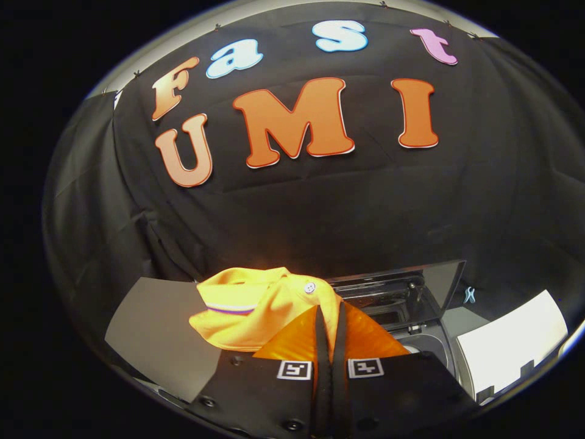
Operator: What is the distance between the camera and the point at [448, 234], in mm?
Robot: Roughly 666 millimeters.
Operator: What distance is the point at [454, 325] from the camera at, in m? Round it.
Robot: Roughly 0.79 meters.
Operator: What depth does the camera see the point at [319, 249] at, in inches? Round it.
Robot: Roughly 30 inches.
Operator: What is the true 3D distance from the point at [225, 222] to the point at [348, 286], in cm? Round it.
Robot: Roughly 63 centimeters.
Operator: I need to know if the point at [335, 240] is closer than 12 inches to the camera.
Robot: No.
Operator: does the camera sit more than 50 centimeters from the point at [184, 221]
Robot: Yes.
